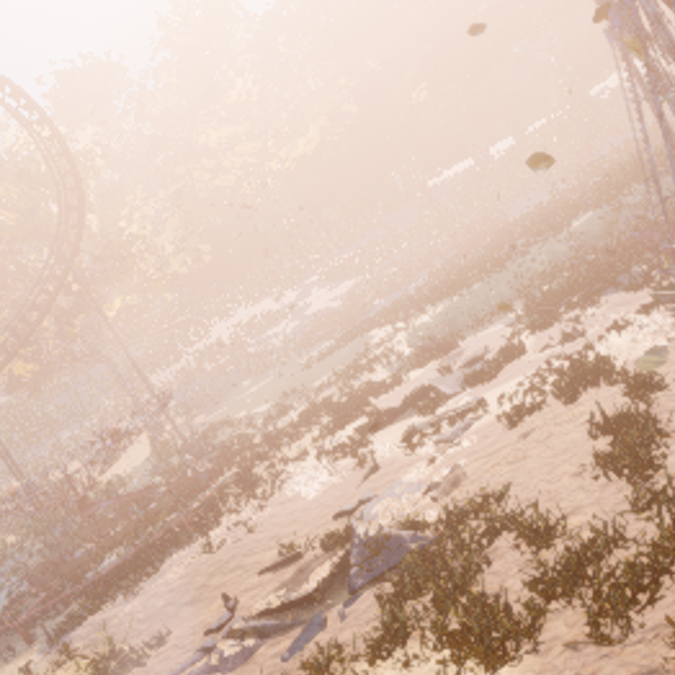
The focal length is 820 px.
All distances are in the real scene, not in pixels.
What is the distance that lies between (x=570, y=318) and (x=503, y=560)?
542 inches

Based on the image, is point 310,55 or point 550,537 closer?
point 550,537

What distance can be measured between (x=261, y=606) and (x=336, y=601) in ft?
6.31

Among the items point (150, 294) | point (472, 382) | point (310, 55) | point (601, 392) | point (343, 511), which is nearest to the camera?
point (601, 392)

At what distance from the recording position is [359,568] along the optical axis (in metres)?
14.5

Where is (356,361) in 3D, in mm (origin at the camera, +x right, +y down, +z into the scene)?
(568, 1228, 36696)

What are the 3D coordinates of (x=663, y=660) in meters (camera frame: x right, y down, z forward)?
(3.05, 3.17, 8.52)

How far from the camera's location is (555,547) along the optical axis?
37.9 feet

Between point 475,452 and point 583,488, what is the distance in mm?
4752

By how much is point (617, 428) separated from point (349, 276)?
5552cm

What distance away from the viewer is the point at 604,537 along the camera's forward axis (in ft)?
36.5

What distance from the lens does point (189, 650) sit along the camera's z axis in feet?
50.9

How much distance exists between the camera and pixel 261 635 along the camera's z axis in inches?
559

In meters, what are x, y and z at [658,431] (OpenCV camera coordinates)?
(4.65, 1.55, 13.85)

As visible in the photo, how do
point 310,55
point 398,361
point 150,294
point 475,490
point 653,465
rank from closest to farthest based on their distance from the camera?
1. point 653,465
2. point 475,490
3. point 398,361
4. point 150,294
5. point 310,55

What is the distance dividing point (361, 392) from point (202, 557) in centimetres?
1179

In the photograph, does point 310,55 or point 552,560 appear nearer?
point 552,560

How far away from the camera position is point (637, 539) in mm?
11113

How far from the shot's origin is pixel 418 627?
11106 millimetres

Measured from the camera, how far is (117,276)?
156ft

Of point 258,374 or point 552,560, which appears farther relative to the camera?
point 258,374

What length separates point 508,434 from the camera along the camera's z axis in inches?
715

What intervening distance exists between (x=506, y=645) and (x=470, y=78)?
7025 cm
